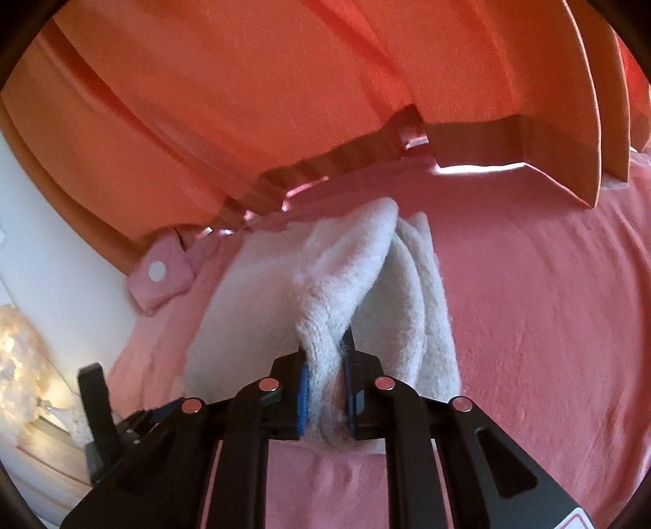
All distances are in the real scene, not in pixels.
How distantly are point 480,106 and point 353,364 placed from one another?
312 mm

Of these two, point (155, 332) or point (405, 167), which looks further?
point (155, 332)

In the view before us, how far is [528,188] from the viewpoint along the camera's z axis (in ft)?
0.724

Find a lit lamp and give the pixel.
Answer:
(25,366)

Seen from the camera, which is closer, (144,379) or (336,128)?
(336,128)

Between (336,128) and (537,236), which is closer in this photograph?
(537,236)

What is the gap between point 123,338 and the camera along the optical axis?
0.547 meters

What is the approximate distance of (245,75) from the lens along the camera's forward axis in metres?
0.240

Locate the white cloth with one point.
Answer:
(346,285)

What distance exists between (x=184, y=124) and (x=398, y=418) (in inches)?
16.65

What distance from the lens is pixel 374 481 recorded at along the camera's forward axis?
0.464ft

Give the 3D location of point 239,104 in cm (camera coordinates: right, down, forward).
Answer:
(-11.8, -23.8, 27.9)

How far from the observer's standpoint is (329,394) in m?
0.096

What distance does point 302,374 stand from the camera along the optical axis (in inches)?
3.48

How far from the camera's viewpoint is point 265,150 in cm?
35.7

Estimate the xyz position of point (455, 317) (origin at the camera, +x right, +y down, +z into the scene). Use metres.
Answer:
(0.113, 0.037, 0.195)

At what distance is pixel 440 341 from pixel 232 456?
15.7cm

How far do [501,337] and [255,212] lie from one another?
45.3 centimetres

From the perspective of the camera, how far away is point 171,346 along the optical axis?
0.402m
